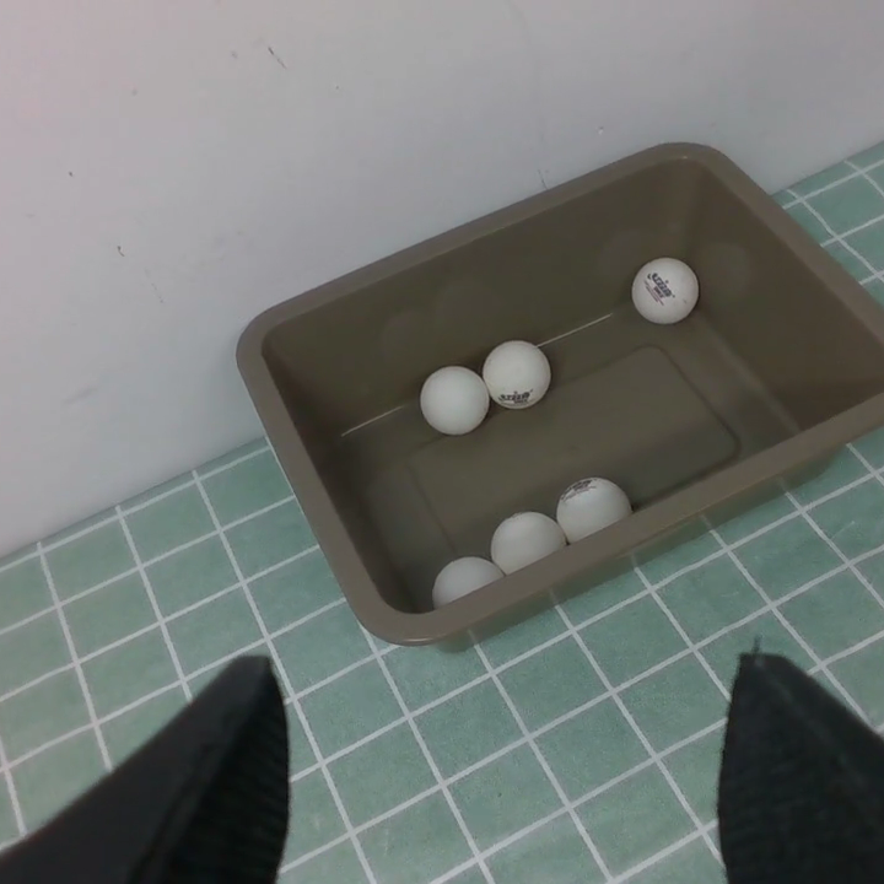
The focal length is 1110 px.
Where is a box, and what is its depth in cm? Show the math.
Pixel: (791, 319)
Opposite edges: (302, 506), (827, 254)
Apparent size = √((827 − 302)² + (506 − 254)²) = 582 px
True size ≈ 30.9 cm
Distance from the camera = focal length × true size / apparent size = 1110 × 30.9 / 582 = 58.9 cm
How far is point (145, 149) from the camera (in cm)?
51.1
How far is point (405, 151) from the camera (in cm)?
58.4
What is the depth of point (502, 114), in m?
0.598
